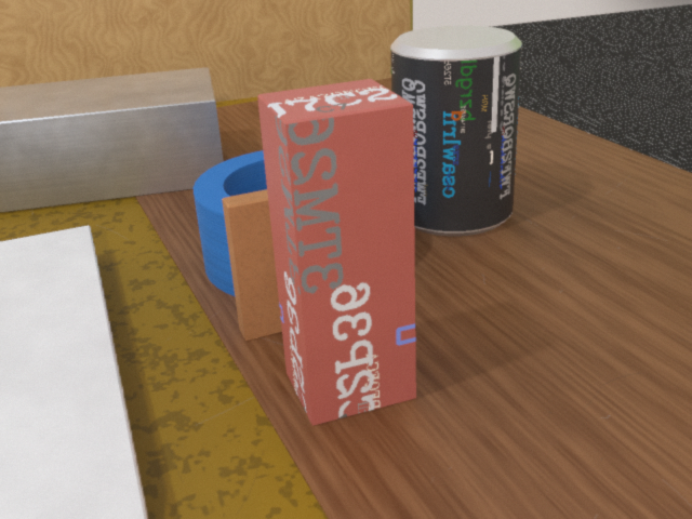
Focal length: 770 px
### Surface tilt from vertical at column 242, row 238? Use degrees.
approximately 0 degrees

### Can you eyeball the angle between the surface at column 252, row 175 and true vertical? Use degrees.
approximately 0 degrees

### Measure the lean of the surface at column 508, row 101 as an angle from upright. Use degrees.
approximately 0 degrees

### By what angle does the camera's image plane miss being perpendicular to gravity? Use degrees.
approximately 63 degrees

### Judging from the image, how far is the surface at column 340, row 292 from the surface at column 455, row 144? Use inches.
approximately 6.8 in

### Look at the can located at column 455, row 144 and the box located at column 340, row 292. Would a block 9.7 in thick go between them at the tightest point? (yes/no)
no

